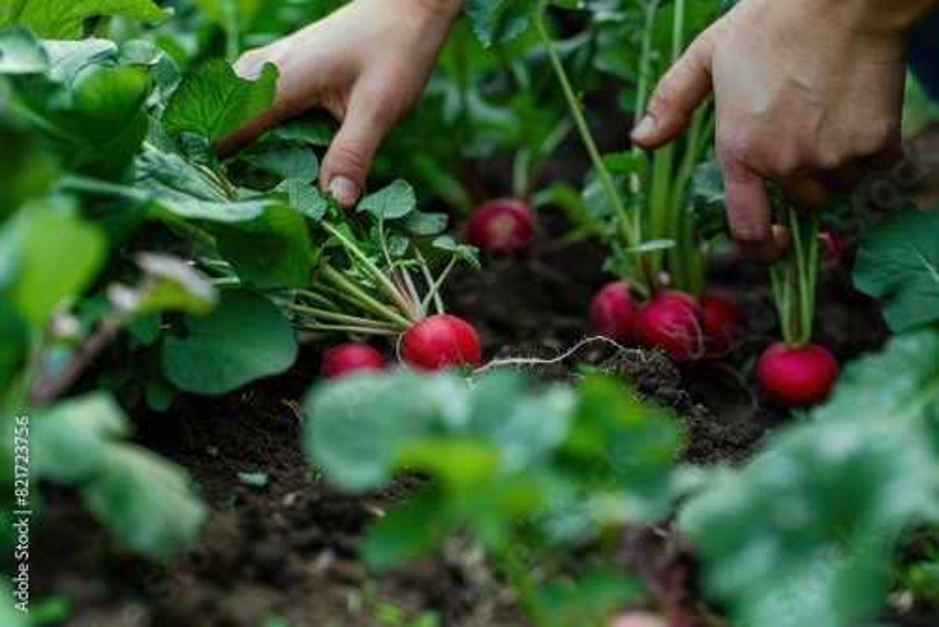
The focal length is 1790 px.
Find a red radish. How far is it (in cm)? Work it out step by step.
Location: (797, 374)
Edges: (757, 370), (836, 376)
Size in the image = √((836 - 757)² + (376 - 370)²) = 79 px
True size ≈ 3.2 cm
Distance from the camera = focal length · true size / size in the image = 1790 · 3.2 / 79 = 72.5 cm
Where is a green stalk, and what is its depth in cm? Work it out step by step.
Location: (584, 130)
Edges: (534, 12), (635, 246)
Size in the image = √((635 - 534)² + (246 - 12)²) = 255 px
True size ≈ 10.6 cm
Distance from the camera = focal length · true size / size in the image = 1790 · 10.6 / 255 = 74.4 cm
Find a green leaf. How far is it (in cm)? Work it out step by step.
Location: (117, 475)
Edges: (44, 410), (190, 541)
Size in the image = √((190 - 44)² + (541 - 410)²) = 196 px
True size ≈ 5.3 cm
Distance from the camera = focal length · true size / size in the image = 1790 · 5.3 / 196 = 48.4 cm
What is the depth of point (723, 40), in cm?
66.7
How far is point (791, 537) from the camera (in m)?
0.472
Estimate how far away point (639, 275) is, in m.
0.769
